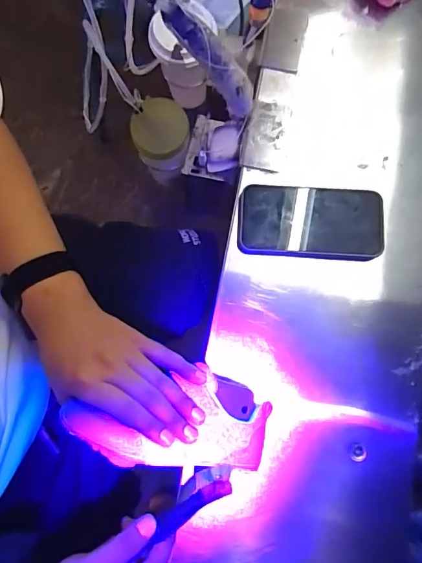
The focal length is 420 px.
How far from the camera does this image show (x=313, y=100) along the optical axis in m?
0.519

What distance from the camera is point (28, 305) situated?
39.4cm

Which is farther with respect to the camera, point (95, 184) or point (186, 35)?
point (95, 184)

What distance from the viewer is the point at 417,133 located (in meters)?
0.524

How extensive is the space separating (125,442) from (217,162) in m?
0.365

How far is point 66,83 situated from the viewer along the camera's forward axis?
59.41 inches

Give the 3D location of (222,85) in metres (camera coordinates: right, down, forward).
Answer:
(0.013, -0.216, 0.465)

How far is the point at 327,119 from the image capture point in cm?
51.6

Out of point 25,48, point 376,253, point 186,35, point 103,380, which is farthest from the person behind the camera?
point 25,48

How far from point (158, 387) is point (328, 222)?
0.266m

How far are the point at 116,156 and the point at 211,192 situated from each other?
0.338 m

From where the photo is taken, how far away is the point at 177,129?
539 millimetres

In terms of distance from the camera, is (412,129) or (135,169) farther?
(135,169)

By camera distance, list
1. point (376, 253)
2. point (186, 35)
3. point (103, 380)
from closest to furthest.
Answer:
point (103, 380) → point (186, 35) → point (376, 253)

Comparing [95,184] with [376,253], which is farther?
[95,184]

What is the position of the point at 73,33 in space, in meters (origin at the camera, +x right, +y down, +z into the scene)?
(-0.468, -0.842, 1.433)

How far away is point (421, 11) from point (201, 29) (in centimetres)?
34.8

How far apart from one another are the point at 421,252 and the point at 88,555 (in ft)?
1.505

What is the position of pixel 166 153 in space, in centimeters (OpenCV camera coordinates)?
(-5.8, -16.5, 54.2)

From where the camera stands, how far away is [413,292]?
19.14 inches

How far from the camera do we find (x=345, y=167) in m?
0.506

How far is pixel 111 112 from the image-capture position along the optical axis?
4.395 feet
